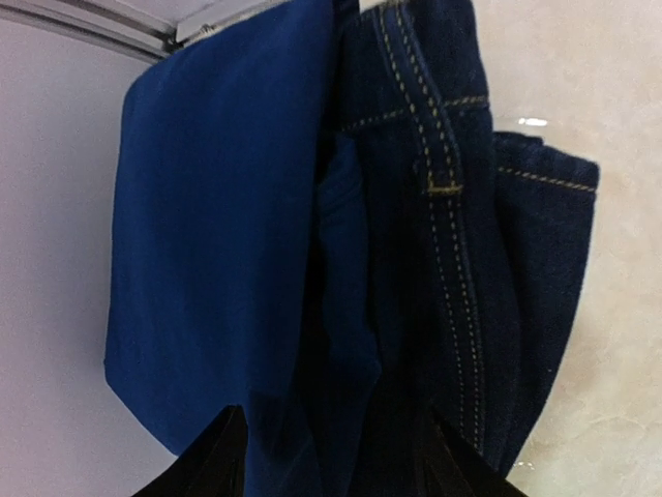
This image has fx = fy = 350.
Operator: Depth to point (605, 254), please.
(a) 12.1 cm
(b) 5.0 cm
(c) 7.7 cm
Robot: (a) 12.1 cm
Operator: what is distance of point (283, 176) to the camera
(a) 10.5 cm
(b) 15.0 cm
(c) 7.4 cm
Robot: (a) 10.5 cm
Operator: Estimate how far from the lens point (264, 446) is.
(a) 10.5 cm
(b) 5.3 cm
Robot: (a) 10.5 cm
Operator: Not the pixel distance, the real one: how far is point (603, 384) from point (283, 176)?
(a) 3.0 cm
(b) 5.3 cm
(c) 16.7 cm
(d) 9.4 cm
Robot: (c) 16.7 cm
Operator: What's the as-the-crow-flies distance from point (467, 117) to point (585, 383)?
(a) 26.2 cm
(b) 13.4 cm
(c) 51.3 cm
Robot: (b) 13.4 cm
